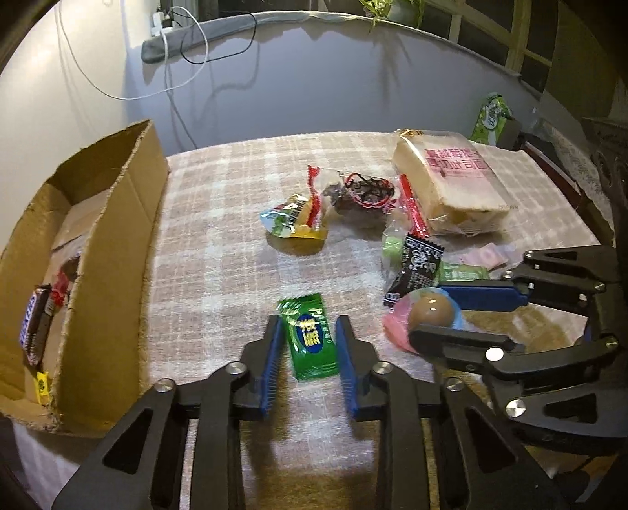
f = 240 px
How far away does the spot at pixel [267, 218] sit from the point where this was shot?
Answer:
0.151 m.
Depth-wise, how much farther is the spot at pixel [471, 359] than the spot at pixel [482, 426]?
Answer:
0.035 m.
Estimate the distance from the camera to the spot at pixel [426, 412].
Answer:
0.062 m.
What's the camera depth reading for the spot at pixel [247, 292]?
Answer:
0.138 m.
